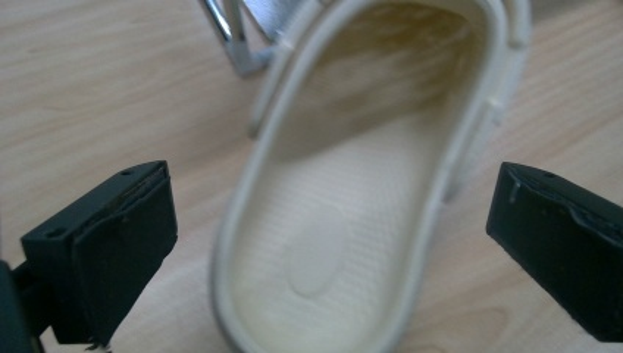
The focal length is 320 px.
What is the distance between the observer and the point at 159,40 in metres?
0.241

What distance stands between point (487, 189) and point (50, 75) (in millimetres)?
303

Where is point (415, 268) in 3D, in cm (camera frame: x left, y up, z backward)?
(-5.4, -4.8, -16.6)

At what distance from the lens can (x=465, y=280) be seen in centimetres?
16.4

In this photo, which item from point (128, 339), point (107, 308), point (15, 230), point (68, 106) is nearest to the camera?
point (107, 308)

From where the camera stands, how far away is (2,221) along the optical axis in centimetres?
18.0

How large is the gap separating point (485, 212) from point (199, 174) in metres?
0.168

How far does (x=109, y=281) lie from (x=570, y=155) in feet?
0.793

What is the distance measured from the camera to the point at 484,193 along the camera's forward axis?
0.185 m

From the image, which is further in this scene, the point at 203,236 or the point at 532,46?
the point at 532,46

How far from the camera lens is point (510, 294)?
0.161m

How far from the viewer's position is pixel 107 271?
63mm

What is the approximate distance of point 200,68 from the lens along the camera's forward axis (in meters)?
0.229

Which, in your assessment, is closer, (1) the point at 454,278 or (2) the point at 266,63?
(1) the point at 454,278

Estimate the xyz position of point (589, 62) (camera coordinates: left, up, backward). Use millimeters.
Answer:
(-200, 82, -227)

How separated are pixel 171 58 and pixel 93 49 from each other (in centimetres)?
6.2

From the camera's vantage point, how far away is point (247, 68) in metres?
0.225

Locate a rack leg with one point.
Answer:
[228,36]
